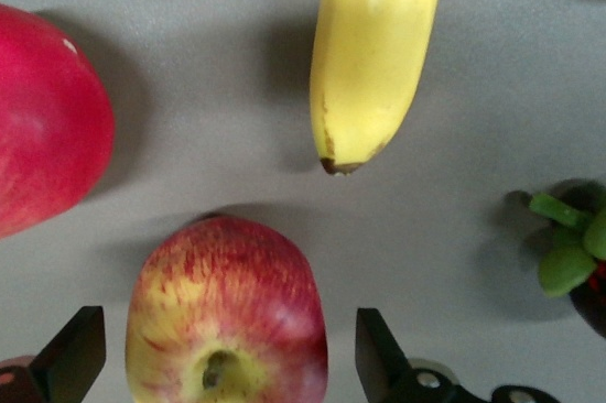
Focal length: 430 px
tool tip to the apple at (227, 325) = 0.05 m
